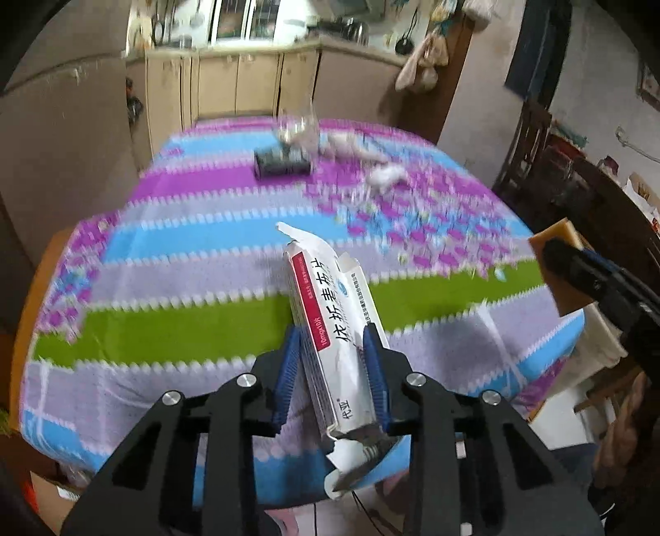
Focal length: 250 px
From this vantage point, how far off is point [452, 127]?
1009 mm
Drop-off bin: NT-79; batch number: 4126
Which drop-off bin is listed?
The drop-off bin is NT-79.
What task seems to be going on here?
Gripping and moving a small box
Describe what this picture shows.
A black gripper holds a torn white box with a red panel in front of a table covered by a colorful striped cloth, with kitchen cabinets in the background.
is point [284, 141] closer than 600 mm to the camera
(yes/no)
yes
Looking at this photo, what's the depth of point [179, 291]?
159 mm
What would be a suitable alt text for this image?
A gripper holding a battered white carton by a table with a striped, floral cloth.
